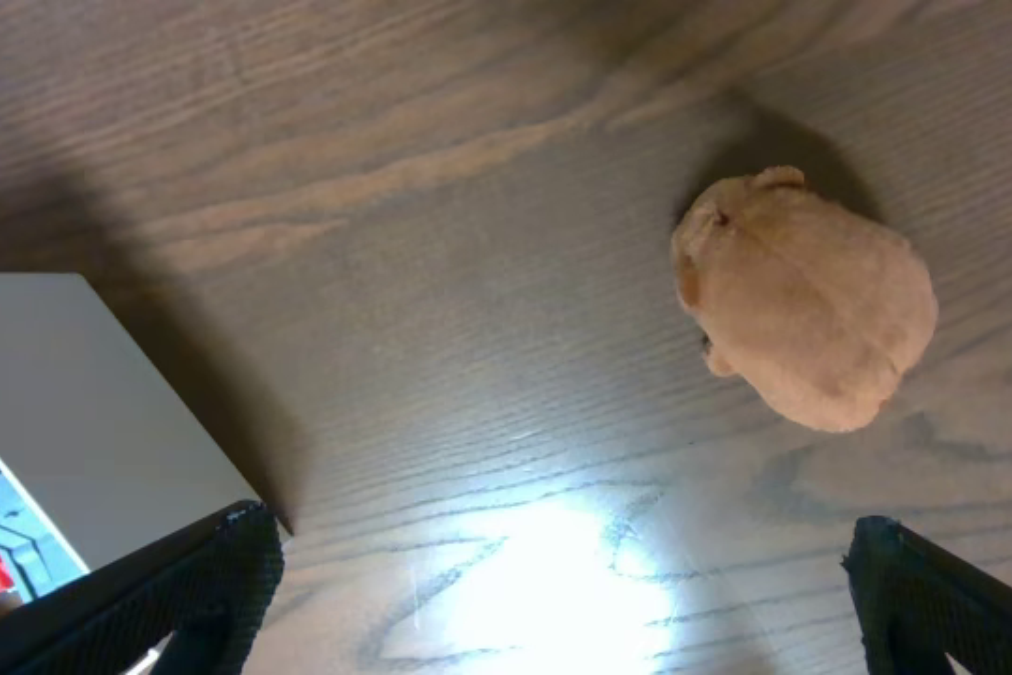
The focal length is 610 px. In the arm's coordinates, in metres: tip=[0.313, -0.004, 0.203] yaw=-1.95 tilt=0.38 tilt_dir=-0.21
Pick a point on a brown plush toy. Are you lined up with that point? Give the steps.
Brown plush toy: pixel (803, 282)
Spot straight below the gripper: (589, 381)
Error right in the picture ≈ 0.079 m
Error up in the picture ≈ 0.048 m
Picture right, in the arm's axes = (cos(yaw), sin(yaw)) = (cos(-1.95), sin(-1.95)) = (-0.370, -0.929)
Picture up, in the arm's axes = (-sin(yaw), cos(yaw)) = (0.929, -0.370)
Move = error right * picture right + error up * picture up = 0.079 * (-0.370, -0.929) + 0.048 * (0.929, -0.370) = (0.015, -0.091) m
Target = tip + move = (0.313, -0.004) + (0.015, -0.091) = (0.328, -0.095) m
Distance to move = sqrt(0.015^2 + (-0.091)^2) = 0.092 m
Lined up (within 0.02 m)? 0.092 >= 0.02, so no
